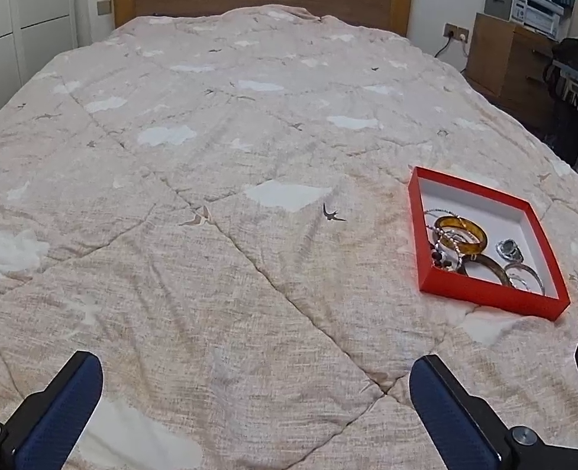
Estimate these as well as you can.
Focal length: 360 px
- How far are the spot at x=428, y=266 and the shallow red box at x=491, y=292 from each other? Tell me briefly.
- Looks like 8.0 centimeters.
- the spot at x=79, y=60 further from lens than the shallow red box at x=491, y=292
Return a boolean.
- true
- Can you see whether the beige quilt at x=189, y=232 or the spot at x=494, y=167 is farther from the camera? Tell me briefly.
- Farther: the spot at x=494, y=167
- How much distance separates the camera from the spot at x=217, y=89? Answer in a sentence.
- It's 80.2 centimeters away.
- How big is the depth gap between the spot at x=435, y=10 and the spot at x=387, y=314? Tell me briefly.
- About 132.7 centimeters.
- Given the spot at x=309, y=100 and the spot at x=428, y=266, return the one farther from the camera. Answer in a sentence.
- The spot at x=309, y=100 lies farther out.
